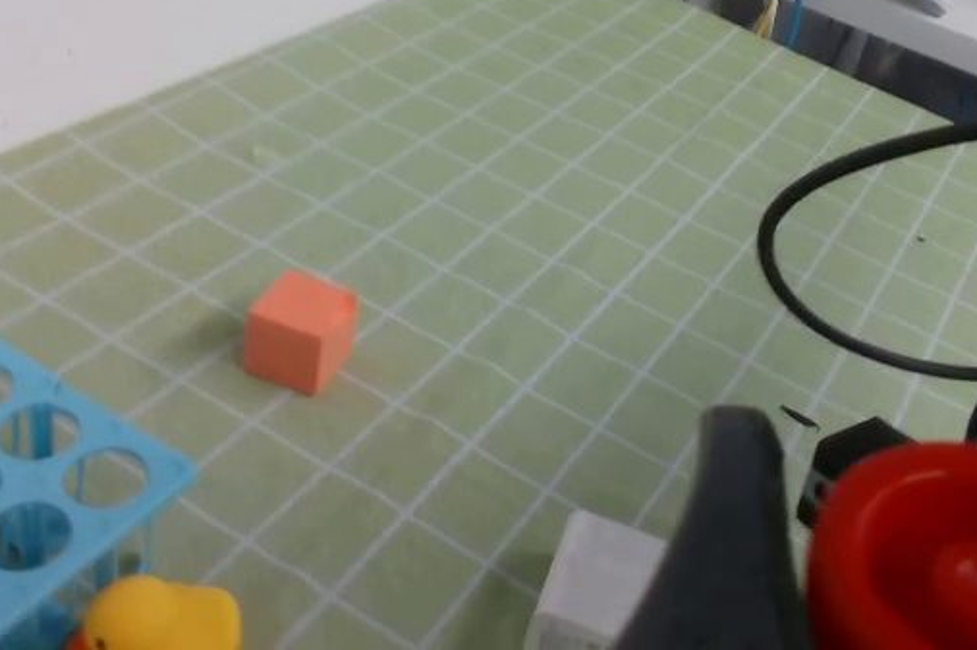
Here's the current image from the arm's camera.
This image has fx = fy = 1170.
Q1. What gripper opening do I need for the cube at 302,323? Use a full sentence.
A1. The real width of the cube at 302,323 is roughly 4.9 centimetres.

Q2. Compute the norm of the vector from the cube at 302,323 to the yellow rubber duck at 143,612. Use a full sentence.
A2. In the real scene, the cube at 302,323 and the yellow rubber duck at 143,612 are separated by 15.2 centimetres, point to point.

